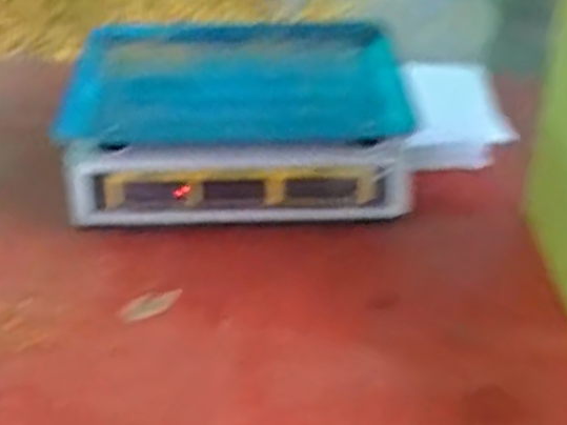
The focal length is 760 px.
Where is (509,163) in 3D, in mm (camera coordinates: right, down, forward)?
(240, -52, 815)

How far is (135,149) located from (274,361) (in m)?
0.240

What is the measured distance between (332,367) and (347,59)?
1.138 ft

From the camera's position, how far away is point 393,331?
2.098 feet

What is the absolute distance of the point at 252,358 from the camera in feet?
1.994

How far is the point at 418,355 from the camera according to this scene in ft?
2.033

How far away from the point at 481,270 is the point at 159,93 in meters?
0.349

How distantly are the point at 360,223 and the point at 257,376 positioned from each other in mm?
210

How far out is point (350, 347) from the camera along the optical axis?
625 mm

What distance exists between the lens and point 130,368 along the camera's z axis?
600 mm

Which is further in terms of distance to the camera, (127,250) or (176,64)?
(176,64)

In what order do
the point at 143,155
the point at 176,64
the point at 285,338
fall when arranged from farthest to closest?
the point at 176,64 → the point at 143,155 → the point at 285,338

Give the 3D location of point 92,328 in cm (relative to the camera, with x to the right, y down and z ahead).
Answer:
(-16.0, 9.7, 63.0)

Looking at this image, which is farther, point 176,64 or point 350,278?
point 176,64

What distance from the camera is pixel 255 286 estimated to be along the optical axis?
0.670 meters

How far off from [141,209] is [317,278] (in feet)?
0.574

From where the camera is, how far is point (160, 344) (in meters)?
0.618

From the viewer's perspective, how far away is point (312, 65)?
79.1 cm

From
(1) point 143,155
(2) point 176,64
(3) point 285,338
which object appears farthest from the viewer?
(2) point 176,64

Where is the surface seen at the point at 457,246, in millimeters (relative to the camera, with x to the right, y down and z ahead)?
(163, 32, 720)

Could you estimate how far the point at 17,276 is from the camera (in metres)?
0.682

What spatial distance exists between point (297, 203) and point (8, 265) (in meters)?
0.277
